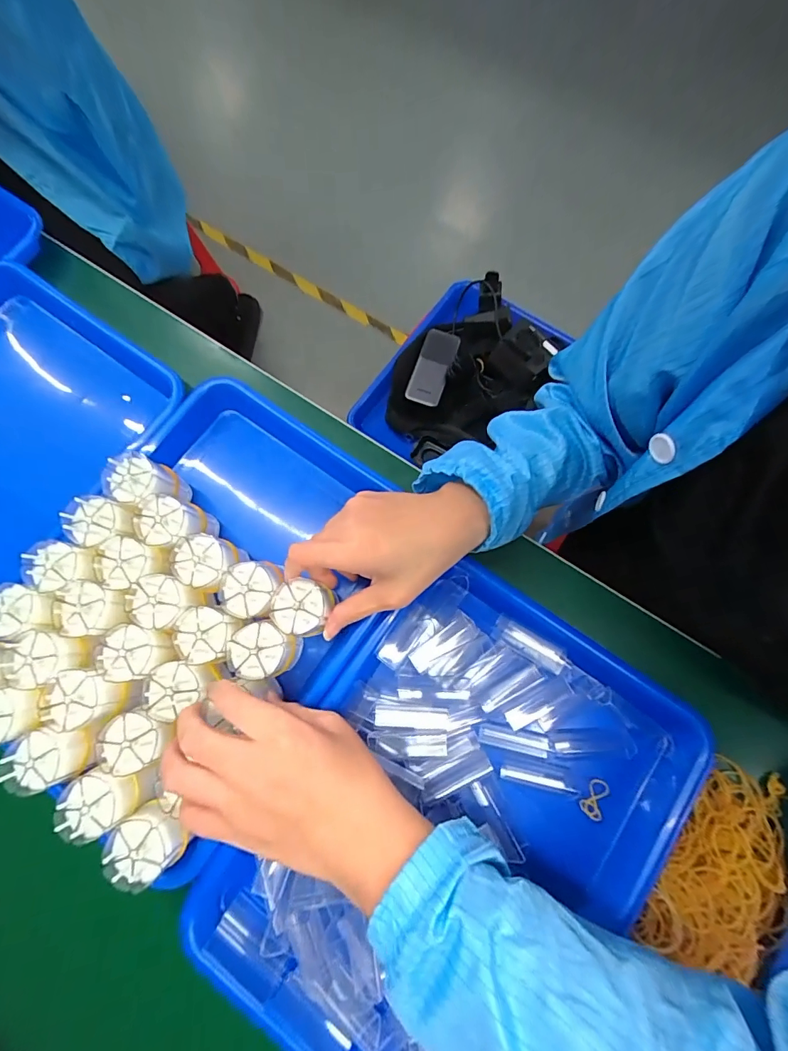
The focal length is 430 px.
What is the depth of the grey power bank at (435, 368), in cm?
65.7
